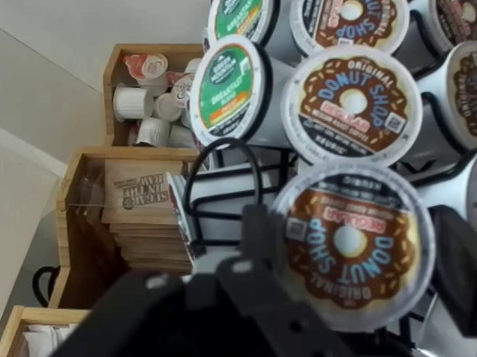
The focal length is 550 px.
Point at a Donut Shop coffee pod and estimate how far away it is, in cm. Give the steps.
Location: (350, 266)
Edges: (343, 164), (369, 332)
Apparent size = sqrt((369 - 343)**2 + (332 - 164)**2) = 170 px
Physical size ~ 5.0 cm
Distance = focal length * physical size / apparent size = 550 * 5.0 / 170 = 16.2 cm
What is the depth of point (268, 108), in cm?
22.5
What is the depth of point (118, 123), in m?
0.527
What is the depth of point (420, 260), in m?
0.161
